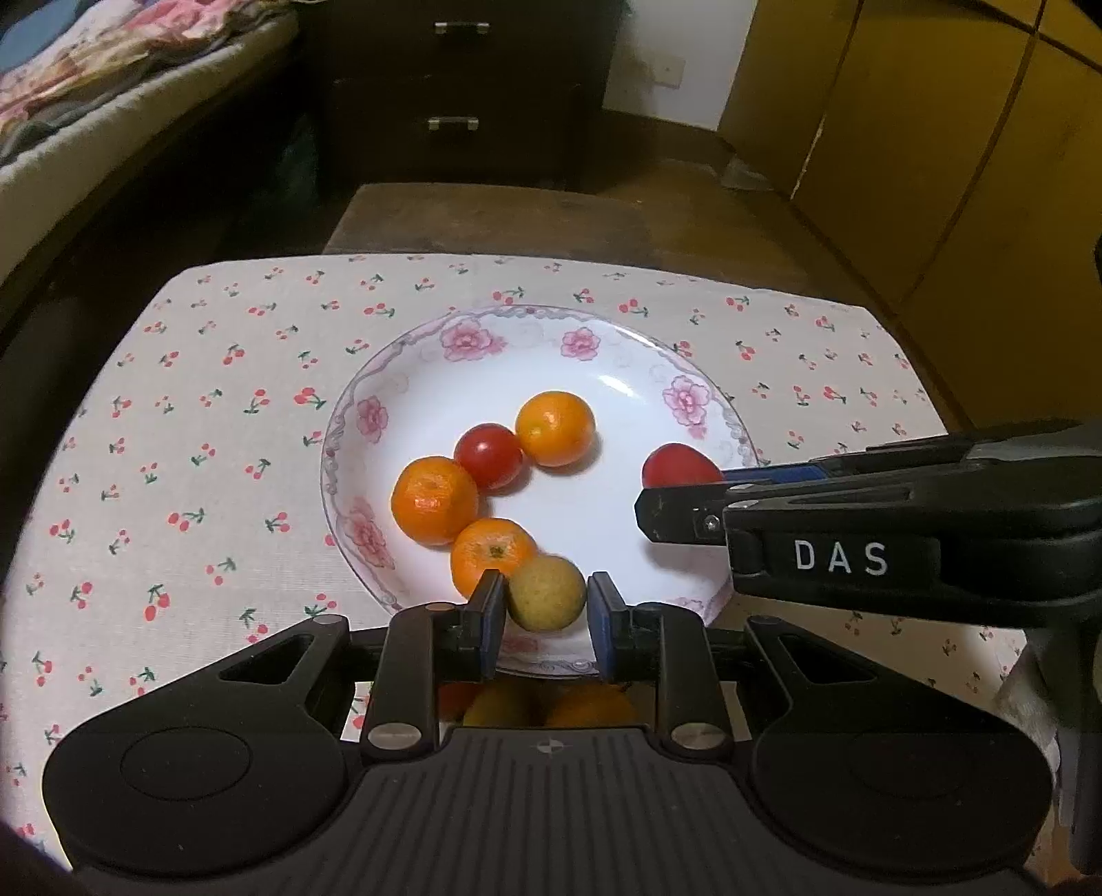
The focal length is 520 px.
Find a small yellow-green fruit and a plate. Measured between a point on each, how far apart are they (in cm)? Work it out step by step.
Small yellow-green fruit: pixel (548, 593), depth ~ 14.3 cm
Plate: pixel (531, 324), depth ~ 26.3 cm
Gap in the image plane ~ 11.0 cm
Depth gap = 26.3 - 14.3 = 12.0 cm
Straight-line distance = sqrt(gap in the image plane**2 + depth gap**2) = sqrt(11.0**2 + 12.0**2) = 16.3 cm
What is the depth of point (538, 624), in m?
0.144
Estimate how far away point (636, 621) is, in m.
0.113
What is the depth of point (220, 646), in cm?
16.6
